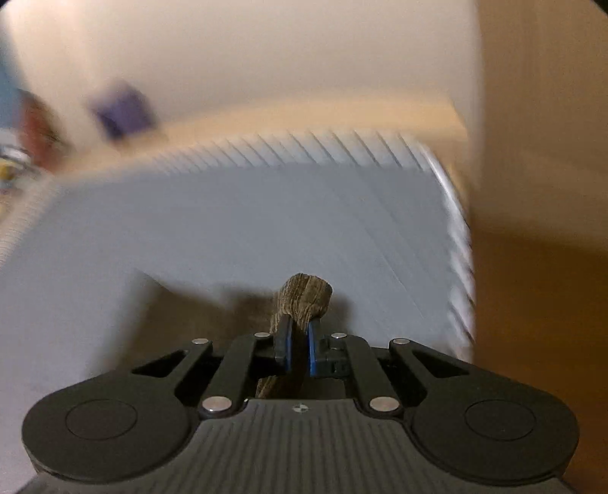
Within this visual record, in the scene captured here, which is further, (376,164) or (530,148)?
(530,148)

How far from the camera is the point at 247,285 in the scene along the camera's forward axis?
0.239 meters

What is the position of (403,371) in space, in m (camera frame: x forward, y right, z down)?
(0.074, 0.030, 0.034)

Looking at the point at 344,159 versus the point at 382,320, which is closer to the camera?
the point at 382,320

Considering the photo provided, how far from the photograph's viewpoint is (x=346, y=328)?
7.41 inches

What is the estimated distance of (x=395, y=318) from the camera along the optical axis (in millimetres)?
183

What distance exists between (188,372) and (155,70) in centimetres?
115.0

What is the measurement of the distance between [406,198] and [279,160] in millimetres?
193

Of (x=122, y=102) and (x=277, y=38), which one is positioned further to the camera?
(x=122, y=102)

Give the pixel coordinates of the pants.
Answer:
(304, 294)

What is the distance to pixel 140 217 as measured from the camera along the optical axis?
39.4cm

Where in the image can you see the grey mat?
(265, 220)

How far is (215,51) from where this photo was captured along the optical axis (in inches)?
27.73

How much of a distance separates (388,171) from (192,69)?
859mm

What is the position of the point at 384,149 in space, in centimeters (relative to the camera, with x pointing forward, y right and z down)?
(32.9, 10.4, -13.3)

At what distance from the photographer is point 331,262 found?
0.232 m

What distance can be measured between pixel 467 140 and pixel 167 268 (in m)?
0.392

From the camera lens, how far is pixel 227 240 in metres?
0.289

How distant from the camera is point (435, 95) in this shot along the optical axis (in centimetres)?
62.0
